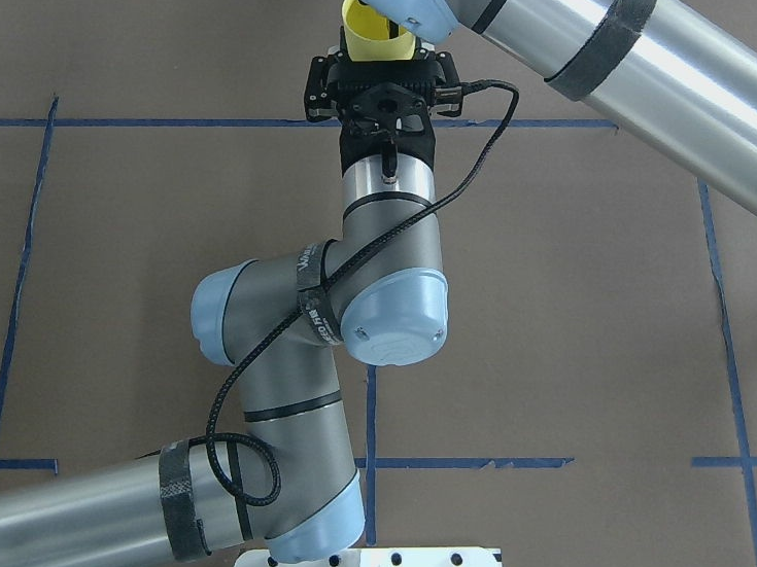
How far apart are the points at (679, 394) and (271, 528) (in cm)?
48.6
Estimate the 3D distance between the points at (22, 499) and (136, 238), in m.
0.391
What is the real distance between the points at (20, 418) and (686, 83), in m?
0.731
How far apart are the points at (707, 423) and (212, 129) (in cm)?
66.2
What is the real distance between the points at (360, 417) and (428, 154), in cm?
33.8
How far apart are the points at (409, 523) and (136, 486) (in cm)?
33.4
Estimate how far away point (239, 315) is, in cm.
53.4
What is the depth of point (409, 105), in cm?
53.1
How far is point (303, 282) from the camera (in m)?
0.521
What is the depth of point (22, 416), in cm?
76.7
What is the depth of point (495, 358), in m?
0.796
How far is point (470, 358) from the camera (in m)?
0.796
